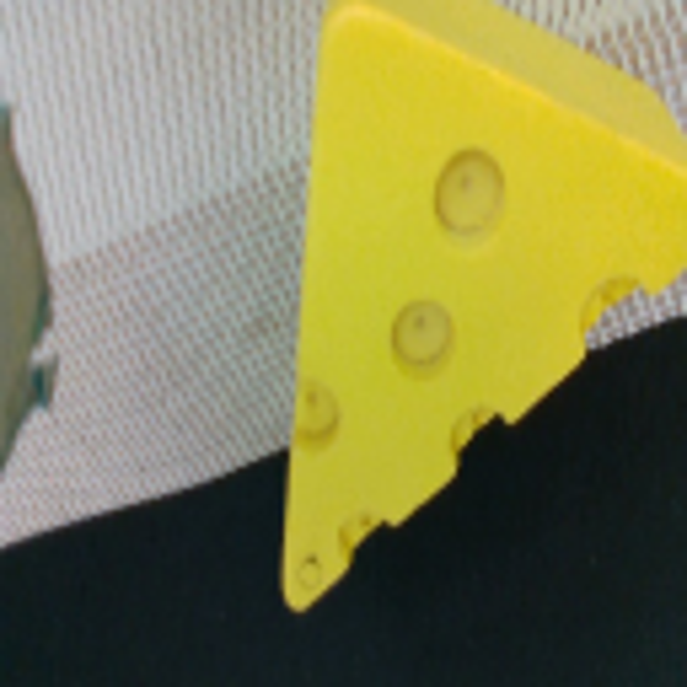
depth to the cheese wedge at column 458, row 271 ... 9.2 centimetres
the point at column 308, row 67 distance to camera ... 11.5 centimetres
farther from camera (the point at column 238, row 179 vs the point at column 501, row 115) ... the point at column 238, row 179
